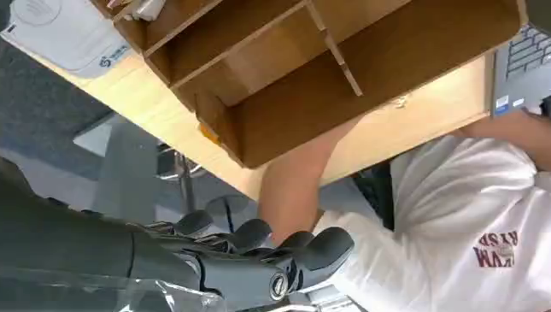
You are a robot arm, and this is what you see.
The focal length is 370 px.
Query: Camera-to-spot at pixel 278,116 range, in centimetres? Digits only.
Result: 29.5
Query: Camera-to-spot at pixel 331,97 range, in centimetres? Digits only.
Result: 28.0
Query: Camera-to-spot at pixel 406,309 range, in centimetres? Digits only.
Result: 62.5
Query: Camera-to-spot at pixel 133,10 range, in centimetres? Digits only.
Result: 22.0
